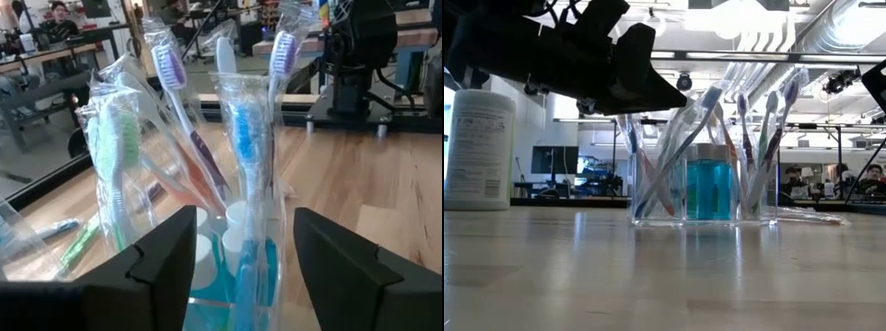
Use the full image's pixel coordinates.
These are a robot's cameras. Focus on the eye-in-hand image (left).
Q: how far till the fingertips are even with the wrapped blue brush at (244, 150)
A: 37 mm from the fingertips.
